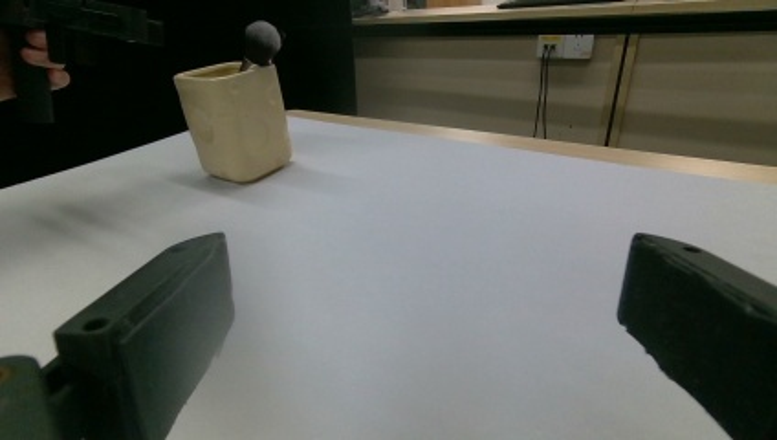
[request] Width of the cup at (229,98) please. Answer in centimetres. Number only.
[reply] 9.6
